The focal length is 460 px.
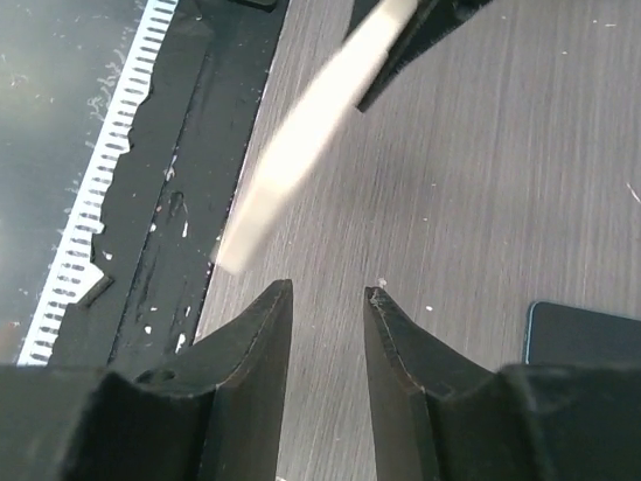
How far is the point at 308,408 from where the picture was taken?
37.4cm

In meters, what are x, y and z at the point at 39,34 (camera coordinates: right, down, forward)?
(-0.257, -0.188, 0.422)

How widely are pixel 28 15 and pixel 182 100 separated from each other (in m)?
0.164

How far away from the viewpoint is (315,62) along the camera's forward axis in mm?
439

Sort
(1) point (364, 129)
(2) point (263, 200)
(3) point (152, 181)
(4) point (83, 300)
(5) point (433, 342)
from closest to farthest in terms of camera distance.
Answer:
(5) point (433, 342), (2) point (263, 200), (4) point (83, 300), (3) point (152, 181), (1) point (364, 129)

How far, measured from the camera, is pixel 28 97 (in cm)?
40.9

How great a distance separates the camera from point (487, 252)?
0.412 meters

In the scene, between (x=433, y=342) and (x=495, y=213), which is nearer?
(x=433, y=342)

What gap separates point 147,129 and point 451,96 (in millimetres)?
286

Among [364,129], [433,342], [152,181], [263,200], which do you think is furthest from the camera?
[364,129]

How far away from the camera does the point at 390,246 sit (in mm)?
407

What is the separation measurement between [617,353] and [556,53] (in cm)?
30.2

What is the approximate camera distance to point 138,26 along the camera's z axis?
43.1 cm

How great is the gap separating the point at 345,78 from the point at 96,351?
326 mm

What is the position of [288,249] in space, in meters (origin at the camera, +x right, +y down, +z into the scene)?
(-0.027, 0.008, 0.400)

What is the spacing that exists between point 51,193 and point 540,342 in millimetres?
441

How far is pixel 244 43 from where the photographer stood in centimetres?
43.6

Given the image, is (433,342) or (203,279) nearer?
(433,342)

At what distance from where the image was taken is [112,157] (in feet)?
1.324

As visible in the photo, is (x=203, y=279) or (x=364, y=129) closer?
(x=203, y=279)

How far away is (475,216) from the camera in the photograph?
1.373ft

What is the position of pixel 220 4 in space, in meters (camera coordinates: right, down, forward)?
(-0.097, -0.228, 0.442)

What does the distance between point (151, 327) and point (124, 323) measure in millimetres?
22
